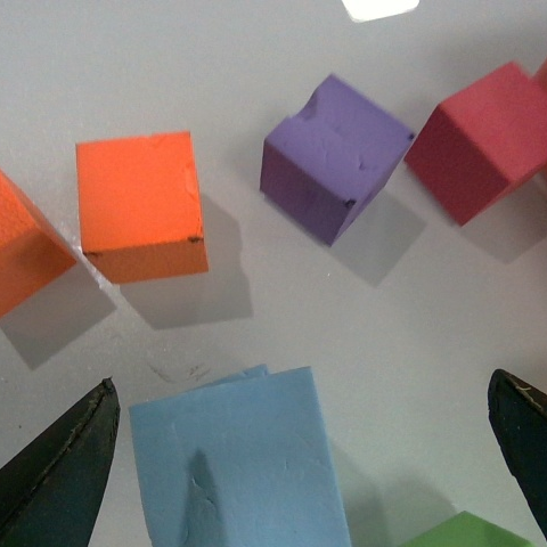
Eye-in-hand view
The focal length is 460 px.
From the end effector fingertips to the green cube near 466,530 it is 176 mm.
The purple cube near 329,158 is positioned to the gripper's right.
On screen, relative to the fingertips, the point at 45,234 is higher.
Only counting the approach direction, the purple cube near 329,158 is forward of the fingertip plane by 152 mm.
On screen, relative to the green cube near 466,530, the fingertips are higher.
